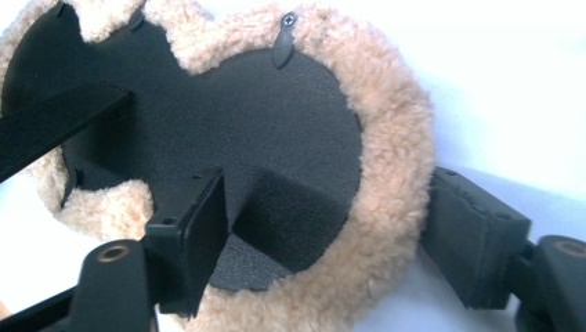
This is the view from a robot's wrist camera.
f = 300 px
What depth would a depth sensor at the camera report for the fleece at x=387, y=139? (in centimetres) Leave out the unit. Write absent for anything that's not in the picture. 8.3
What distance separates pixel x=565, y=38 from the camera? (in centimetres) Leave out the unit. 10.2
